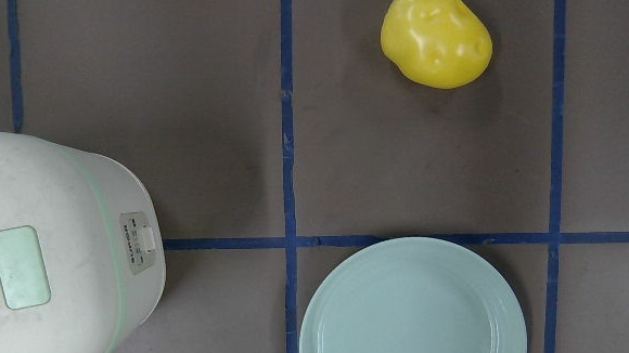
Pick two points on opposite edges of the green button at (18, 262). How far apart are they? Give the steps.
Real size ≈ 4.4 cm
Endpoints: (11, 229), (29, 306)
Size in the image = √((29 − 11)² + (306 − 229)²) = 79 px
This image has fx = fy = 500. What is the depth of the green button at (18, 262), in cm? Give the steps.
Distance from the camera = focal length × real size / size in the image = 500 × 4.4 / 79 = 27.8 cm
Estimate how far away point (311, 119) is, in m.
0.453
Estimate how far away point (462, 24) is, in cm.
39.6
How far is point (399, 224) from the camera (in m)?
0.462
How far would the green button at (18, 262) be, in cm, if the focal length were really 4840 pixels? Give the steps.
Distance from the camera = focal length × real size / size in the image = 4840 × 4.4 / 79 = 269.6 cm
